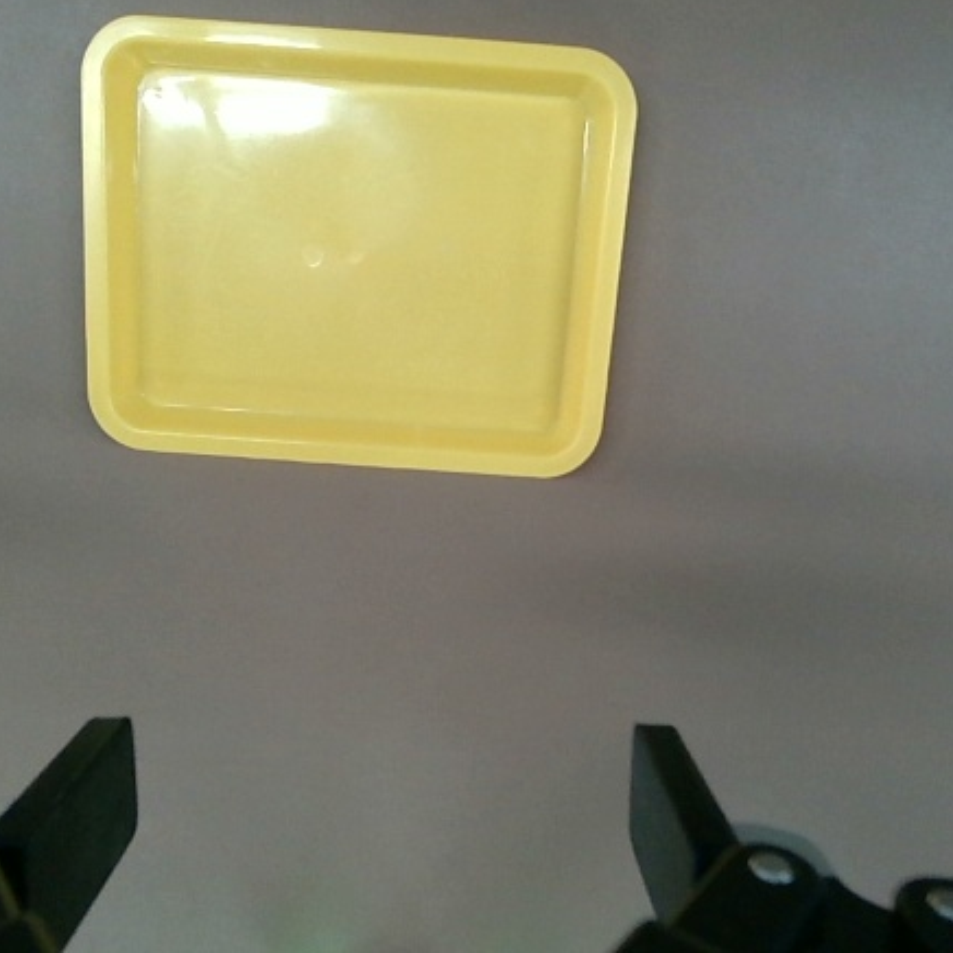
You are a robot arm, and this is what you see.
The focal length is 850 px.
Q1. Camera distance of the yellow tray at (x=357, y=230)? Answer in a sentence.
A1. The camera is separated from the yellow tray by 55.1 centimetres.

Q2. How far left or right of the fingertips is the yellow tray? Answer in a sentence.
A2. The horizontal offset in the image from the tool tip to the yellow tray is 4.4 centimetres to the left.

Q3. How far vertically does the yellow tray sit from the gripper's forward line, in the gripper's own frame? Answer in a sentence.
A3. In the gripper frame, the yellow tray's up/down displacement from the approach line is 14.5 centimetres up.

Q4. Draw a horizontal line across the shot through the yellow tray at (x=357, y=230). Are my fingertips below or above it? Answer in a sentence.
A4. In the shot, the fingertips are below the yellow tray at (x=357, y=230).

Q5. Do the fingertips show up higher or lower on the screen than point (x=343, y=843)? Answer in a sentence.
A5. In the photo, the fingertips appear higher than point (x=343, y=843).

